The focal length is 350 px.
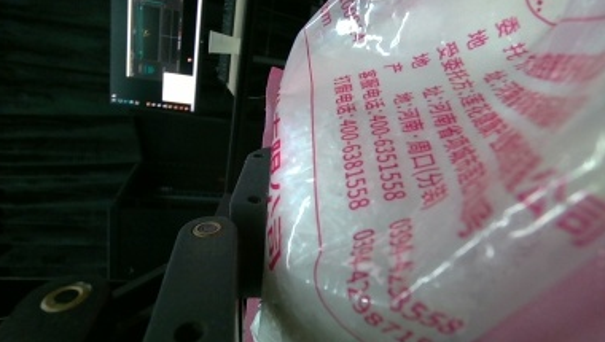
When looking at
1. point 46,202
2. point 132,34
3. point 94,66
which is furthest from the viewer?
point 46,202

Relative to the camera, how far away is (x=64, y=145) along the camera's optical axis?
2125 mm

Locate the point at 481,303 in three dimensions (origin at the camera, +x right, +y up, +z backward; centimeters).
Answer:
(3.2, -2.4, -6.0)

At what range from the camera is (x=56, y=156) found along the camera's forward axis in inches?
84.06

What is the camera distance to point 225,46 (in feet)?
4.641

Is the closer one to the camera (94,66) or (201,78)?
(201,78)

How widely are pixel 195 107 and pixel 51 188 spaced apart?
1.120 m

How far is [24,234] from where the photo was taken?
2.219 meters

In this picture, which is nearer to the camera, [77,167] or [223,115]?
[223,115]

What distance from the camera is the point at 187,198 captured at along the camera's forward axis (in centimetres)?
192.5

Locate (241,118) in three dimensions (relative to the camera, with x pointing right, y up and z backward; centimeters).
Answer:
(-21.8, 18.7, -123.9)

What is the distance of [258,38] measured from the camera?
192.5 centimetres

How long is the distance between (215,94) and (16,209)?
1.485 m

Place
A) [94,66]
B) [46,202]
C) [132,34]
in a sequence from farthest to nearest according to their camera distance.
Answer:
[46,202], [94,66], [132,34]

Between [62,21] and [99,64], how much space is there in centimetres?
28.1

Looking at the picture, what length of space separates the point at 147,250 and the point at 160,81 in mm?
876

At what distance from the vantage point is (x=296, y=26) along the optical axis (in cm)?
196.7

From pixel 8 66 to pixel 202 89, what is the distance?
1131mm

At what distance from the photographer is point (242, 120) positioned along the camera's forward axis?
124.1 cm

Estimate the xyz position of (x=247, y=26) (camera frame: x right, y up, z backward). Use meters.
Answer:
(-0.194, 0.512, -1.229)

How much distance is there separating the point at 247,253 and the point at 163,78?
196.8cm

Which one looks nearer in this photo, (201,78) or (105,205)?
(201,78)

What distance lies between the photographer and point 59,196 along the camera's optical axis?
2.194 metres
